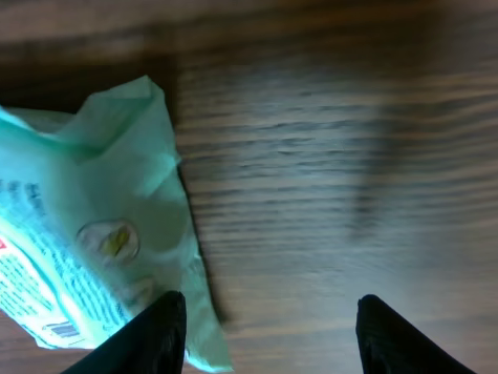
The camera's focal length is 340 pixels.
1. My fingers vs the small crinkled green-and-white packet: how far apart, left to right, in centimetres? Format: JSON Count right as positive.
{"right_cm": -3.9}
2. wrist view, fingers at the small crinkled green-and-white packet, up or down? Format: JSON
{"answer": "up"}
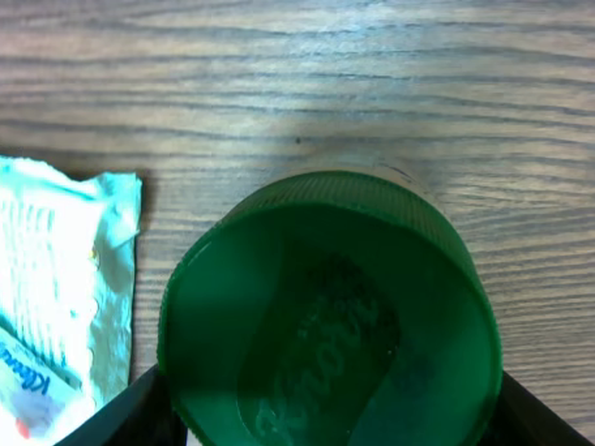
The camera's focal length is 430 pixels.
3. My fingers vs the green packet: how far apart, left to right, in centimetres? Format: JSON Use signs: + is right.
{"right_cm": -9.6}
4. wrist view, fingers at the green packet, up or down? Format: JSON
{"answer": "up"}
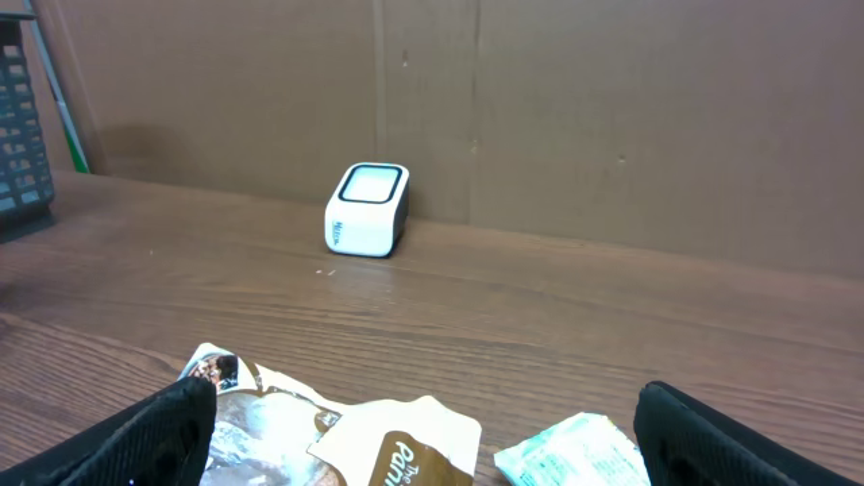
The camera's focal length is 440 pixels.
5. My fingers vs the teal packet: how far apart, left to right, in centimetres? Format: JSON Positive means right.
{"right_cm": 9.2}
6. wrist view, fingers at the teal packet, up or down? Format: JSON
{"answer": "down"}
